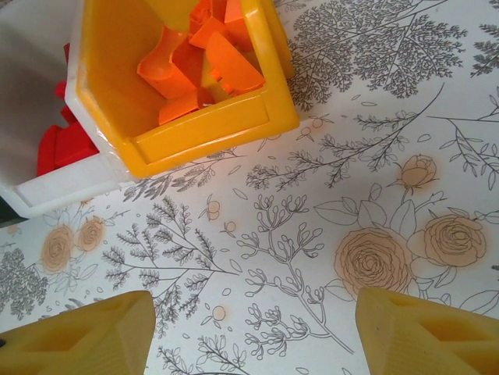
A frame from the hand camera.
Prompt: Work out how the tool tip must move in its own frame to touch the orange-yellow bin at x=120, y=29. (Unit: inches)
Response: left by 3.8; up by 3.3; forward by 7.2

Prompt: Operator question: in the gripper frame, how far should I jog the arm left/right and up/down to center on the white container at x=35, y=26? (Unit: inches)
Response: left by 7.5; up by 3.4

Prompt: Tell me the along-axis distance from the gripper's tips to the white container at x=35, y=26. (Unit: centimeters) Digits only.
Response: 23.3

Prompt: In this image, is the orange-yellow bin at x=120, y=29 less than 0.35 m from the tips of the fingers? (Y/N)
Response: Y.

